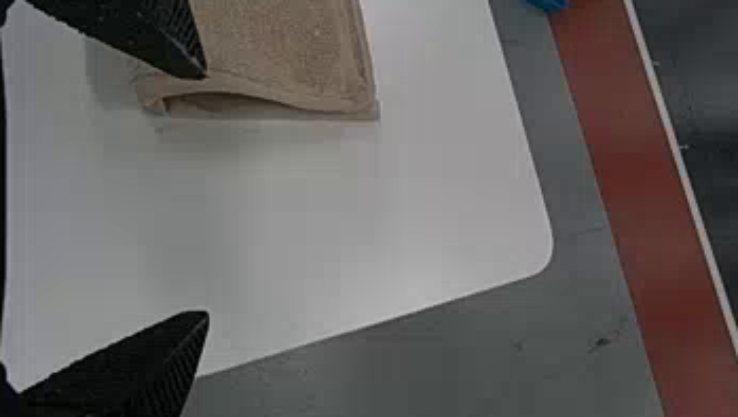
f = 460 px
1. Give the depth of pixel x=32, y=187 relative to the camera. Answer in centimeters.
about 23.0 centimeters
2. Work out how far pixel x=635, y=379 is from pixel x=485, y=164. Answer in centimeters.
about 183.2 centimeters
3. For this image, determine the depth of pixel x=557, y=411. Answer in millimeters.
about 1521 millimeters
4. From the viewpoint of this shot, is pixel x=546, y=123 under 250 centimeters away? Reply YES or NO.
YES
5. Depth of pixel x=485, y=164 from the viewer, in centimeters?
about 40.2 centimeters
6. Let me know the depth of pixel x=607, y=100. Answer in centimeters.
about 219.8 centimeters
